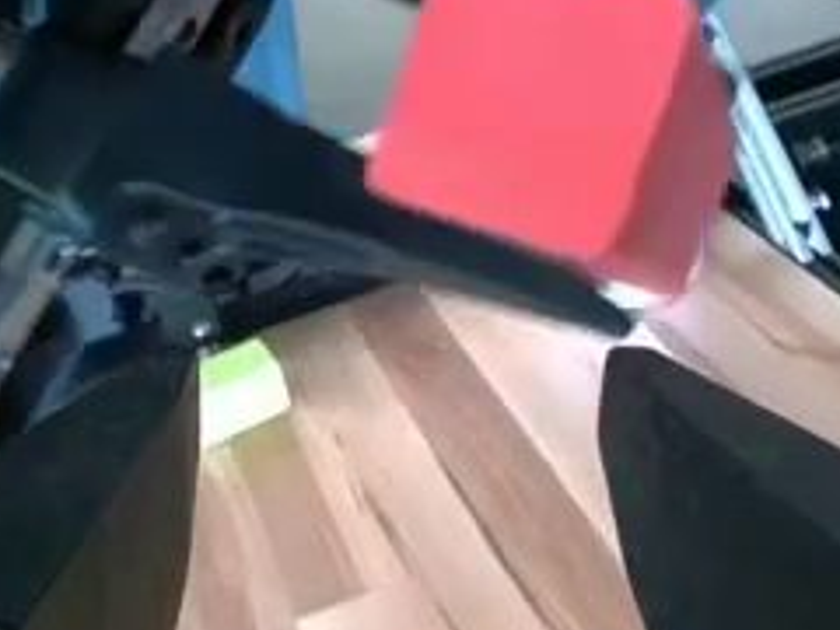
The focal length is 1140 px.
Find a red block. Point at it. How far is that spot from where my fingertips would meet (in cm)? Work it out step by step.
Where the fingertips would meet: pixel (420, 404), depth ≈ 11.0 cm
Red block: pixel (554, 141), depth ≈ 11.9 cm
Ahead = object depth − fingertip depth = 11.9 − 11.0 = 0.9 cm
Right of the fingertips ≈ 1.5 cm
Down from the fingertips ≈ -2.6 cm
Total distance = √(ahead² + right² + down²) = √(0.9² + 1.5² + (-2.6)²) = 3.1 cm
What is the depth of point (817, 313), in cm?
57.5
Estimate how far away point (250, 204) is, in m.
0.15
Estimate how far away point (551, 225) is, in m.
0.12
